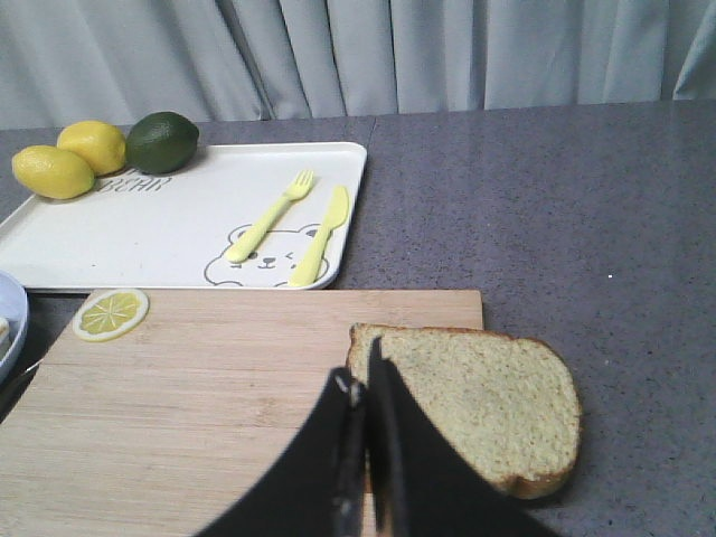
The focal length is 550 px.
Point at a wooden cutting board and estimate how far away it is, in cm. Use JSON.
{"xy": [138, 433], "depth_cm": 35.4}
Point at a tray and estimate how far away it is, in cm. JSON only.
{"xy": [148, 232], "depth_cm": 56.6}
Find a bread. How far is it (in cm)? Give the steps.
Position in the image: (498, 394)
Endpoints: (409, 328), (576, 460)
Apparent size = sqrt((576 - 409)^2 + (460 - 328)^2) = 213 px
Actual size ≈ 12.8 cm
Depth = focal length * actual size / apparent size = 550 * 12.8 / 213 = 33.1 cm
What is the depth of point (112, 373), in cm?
39.8
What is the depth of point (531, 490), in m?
0.292
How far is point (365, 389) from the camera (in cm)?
11.3
